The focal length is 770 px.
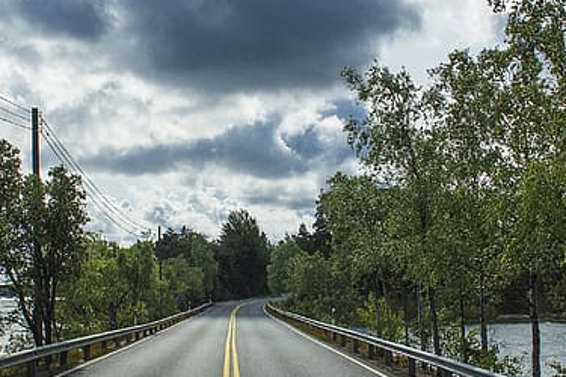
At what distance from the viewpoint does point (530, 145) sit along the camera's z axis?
18.4 meters

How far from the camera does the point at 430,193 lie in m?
22.3

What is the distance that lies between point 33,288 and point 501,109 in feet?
50.8

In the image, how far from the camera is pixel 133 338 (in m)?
34.1

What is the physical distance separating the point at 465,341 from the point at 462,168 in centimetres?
470

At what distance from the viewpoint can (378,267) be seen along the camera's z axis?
31.5 meters

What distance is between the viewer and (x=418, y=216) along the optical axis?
22.7 metres

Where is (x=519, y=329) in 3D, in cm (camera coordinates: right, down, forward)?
(2033, 1225, 6698)

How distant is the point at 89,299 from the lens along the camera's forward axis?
42722mm

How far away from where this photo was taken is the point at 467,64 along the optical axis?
20748mm

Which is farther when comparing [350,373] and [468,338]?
[468,338]

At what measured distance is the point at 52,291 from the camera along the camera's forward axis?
25391mm

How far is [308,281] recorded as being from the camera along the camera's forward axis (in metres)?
62.9

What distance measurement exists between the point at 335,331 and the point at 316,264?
3435cm

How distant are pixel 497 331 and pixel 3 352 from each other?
50995 millimetres

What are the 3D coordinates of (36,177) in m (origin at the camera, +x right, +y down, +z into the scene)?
(-8.08, -0.36, 24.71)

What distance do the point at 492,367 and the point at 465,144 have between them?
6.32 metres

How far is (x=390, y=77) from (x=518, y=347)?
86.1 ft

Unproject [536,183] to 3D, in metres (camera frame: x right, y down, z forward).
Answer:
(5.09, -0.08, 15.82)
